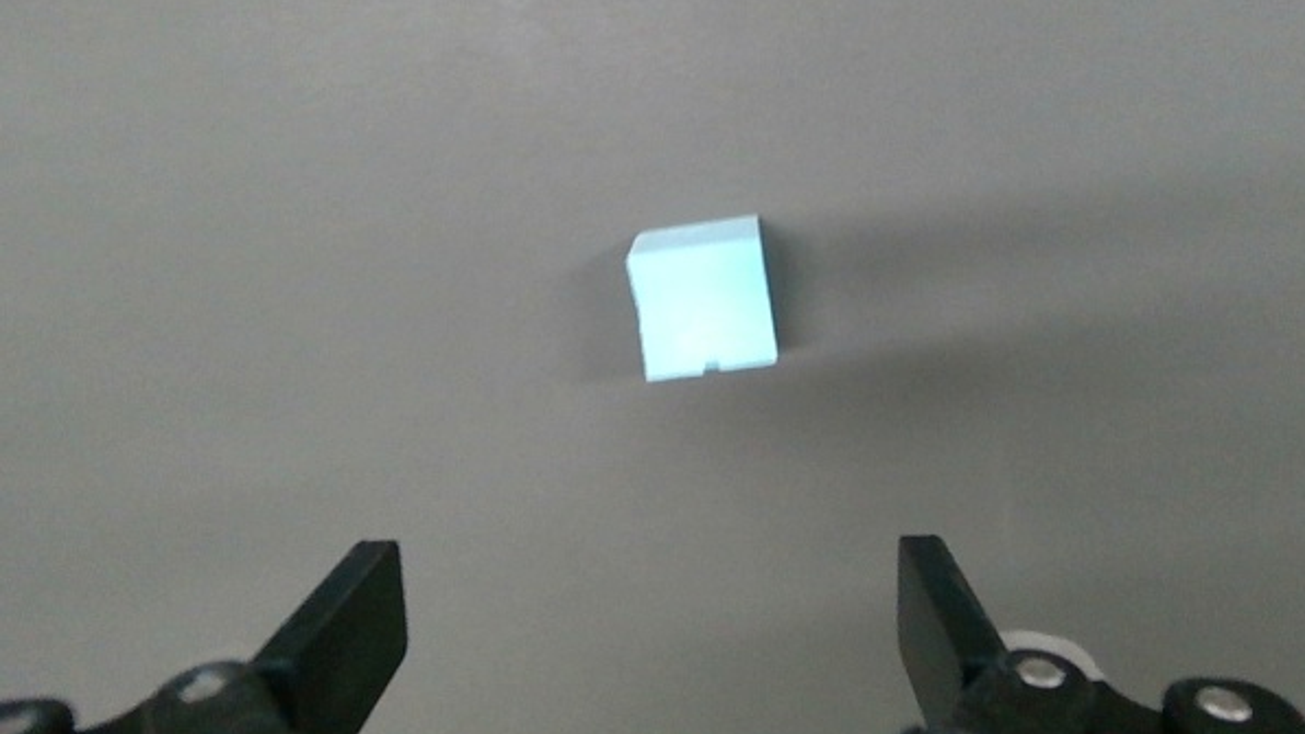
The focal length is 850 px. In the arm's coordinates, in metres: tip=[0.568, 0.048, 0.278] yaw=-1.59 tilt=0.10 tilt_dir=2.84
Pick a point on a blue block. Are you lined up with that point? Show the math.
Blue block: pixel (706, 299)
Going straight down, the gripper lands at: (697, 324)
Error right in the picture ≈ 0.004 m
Error up in the picture ≈ 0.011 m
Picture right, in the arm's axes = (cos(yaw), sin(yaw)) = (cos(-1.59), sin(-1.59)) = (-0.019, -1.000)
Picture up, in the arm's axes = (-sin(yaw), cos(yaw)) = (1.000, -0.019)
Move = error right × picture right + error up × picture up = 0.004 × (-0.019, -1.000) + 0.011 × (1.000, -0.019) = (0.011, -0.004) m
New position = tip + move = (0.568, 0.048) + (0.011, -0.004) = (0.579, 0.044) m
Length of the move = √(0.011² + (-0.004)²) = 0.012 m
Lined up (within 0.02 m)? 0.012 < 0.02, so yes
